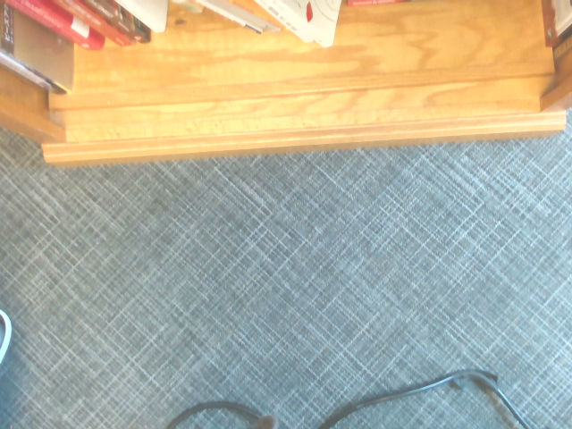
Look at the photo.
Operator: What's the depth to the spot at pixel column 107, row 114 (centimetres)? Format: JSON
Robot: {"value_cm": 38.8}
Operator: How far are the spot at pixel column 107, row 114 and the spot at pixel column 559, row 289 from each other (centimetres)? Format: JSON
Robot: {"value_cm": 35.6}
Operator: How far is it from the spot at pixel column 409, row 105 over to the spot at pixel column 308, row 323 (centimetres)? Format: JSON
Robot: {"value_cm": 17.7}
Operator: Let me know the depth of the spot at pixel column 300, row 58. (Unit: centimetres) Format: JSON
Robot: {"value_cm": 38.6}
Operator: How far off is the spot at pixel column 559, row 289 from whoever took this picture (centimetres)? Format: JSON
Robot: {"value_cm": 41.0}
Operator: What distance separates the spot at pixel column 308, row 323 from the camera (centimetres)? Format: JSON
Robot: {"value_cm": 41.3}
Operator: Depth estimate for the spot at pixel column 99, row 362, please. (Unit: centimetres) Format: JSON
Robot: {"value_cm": 41.4}
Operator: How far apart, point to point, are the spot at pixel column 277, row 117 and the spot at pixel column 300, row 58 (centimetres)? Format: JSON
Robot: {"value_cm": 4.5}
